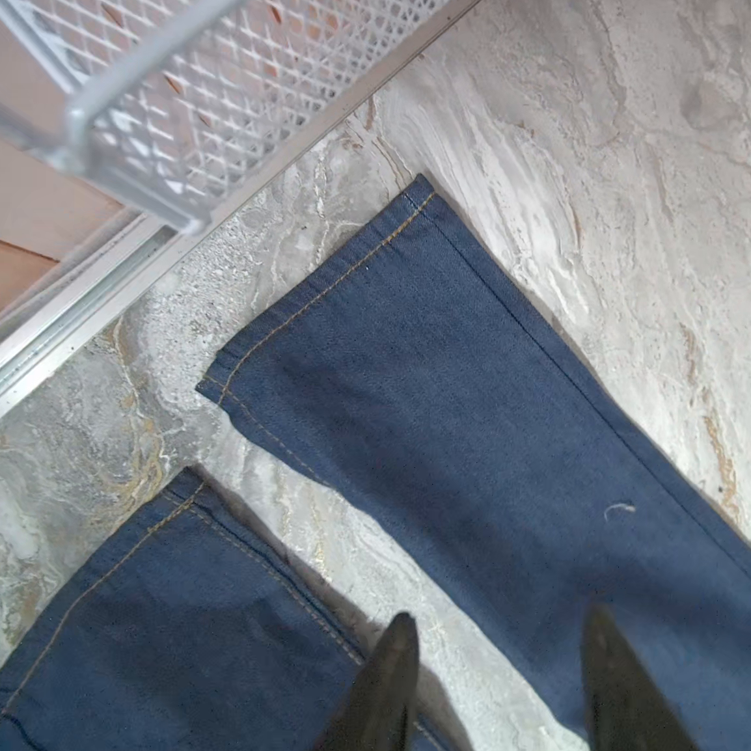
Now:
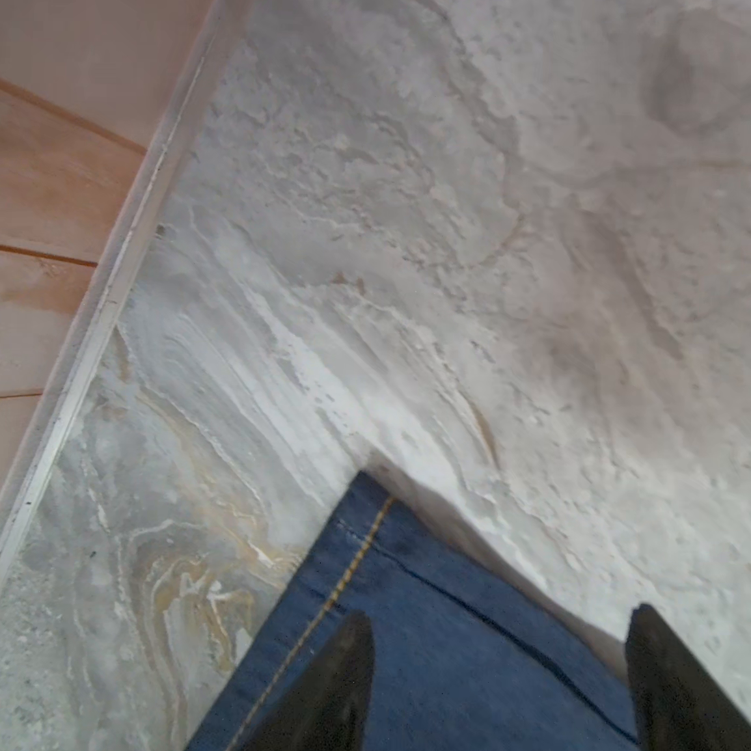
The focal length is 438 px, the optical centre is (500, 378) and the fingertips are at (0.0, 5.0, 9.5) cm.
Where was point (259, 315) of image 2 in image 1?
[469, 125]
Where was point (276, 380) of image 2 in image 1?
[470, 164]
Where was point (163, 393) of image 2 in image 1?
[392, 146]
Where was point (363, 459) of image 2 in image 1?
[508, 222]
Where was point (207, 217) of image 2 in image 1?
[453, 63]
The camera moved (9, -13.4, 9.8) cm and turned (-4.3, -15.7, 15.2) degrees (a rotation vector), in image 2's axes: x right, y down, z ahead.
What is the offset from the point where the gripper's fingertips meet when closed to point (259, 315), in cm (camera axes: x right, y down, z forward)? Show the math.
In image 1: (469, 125)
Lens distortion: small
Corrected for the turn = (469, 125) rotated by (4.3, 15.7, -15.2) degrees = (517, 82)
Parallax in x = 517 − 259 = 258 px
Pixels from centre = 517 − 500 = 17 px
Depth = (focal length × move right − pixels from centre × move ahead) / parallax = (438 × 9 − 17 × 9.8) / 258 = (3942 − 166.6) / 258 = 3775.4 / 258 = 14.6 cm
Right of the camera = (x − centre x) × depth / focal length = (259 − 500) × 14.6 / 438 = -8.0 cm
Down from the camera = (y − centre y) × depth / focal length = (315 − 378) × 14.6 / 438 = -2.1 cm
From the fingertips = (right, down, depth) − fingertips = (-8.0, -2.1, 14.6) − (0.0, 5.0, 9.5) = (-8.0, -7.1, 5.1) cm
Would the fingertips close on that exact spot? no
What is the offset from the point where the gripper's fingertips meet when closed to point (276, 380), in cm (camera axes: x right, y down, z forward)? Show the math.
In image 1: (470, 164)
Lens distortion: small, but non-square pixels can throw off triangulation
Depth ≈ 14.4 cm
Right of the camera = (x − centre x) × depth / focal length = (276 − 500) × 14.4 / 438 = -7.4 cm
Down from the camera = (y − centre y) × depth / focal length = (380 − 378) × 14.4 / 438 = 0.1 cm
From the fingertips = (right, down, depth) − fingertips = (-7.4, 0.1, 14.4) − (0.0, 5.0, 9.5) = (-7.4, -4.9, 4.9) cm
Would the fingertips close on that exact spot? no
